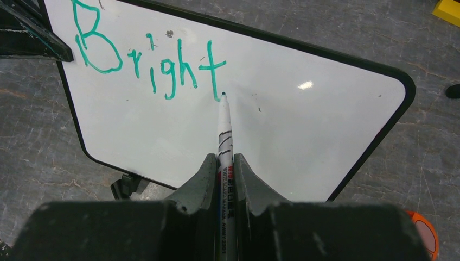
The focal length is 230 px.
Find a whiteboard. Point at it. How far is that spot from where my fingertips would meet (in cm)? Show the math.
Where the fingertips would meet: at (227, 158), depth ≈ 14.9 cm
Whiteboard: at (318, 100), depth ≈ 18.2 cm
Ahead = object depth - fingertip depth = 18.2 - 14.9 = 3.3 cm
Right of the fingertips ≈ 7.1 cm
Down from the fingertips ≈ -4.1 cm
Distance = √(ahead² + right² + down²) = √(3.3² + 7.1² + (-4.1)²) = 8.8 cm
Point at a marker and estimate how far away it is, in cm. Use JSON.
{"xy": [227, 228], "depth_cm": 10.1}
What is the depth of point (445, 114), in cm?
32.6
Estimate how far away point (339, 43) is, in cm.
35.3
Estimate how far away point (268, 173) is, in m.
0.239
